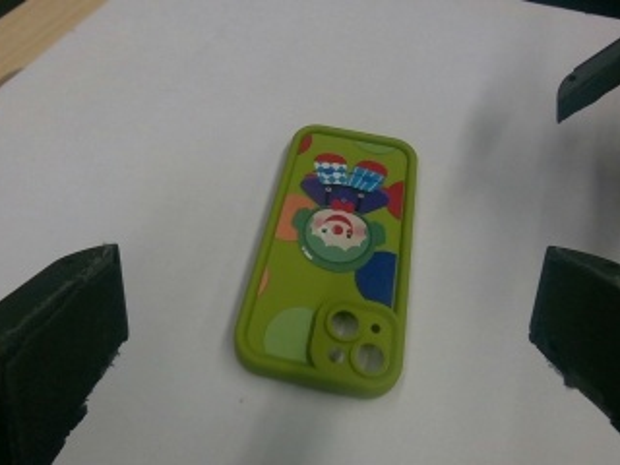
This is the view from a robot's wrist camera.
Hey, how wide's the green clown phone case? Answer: About 2.9 inches
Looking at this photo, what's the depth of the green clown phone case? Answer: About 7.6 inches
